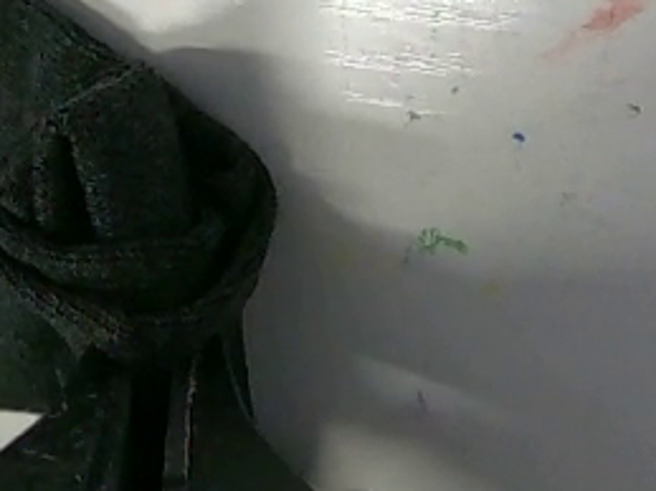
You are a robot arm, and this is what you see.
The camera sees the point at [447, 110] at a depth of 4.7 in.
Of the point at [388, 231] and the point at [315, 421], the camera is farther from the point at [315, 421].
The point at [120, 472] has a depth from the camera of 3.6 in.
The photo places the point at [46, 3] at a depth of 5.6 in.
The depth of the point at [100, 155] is 4.9 in.
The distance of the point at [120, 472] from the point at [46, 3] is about 3.1 in.
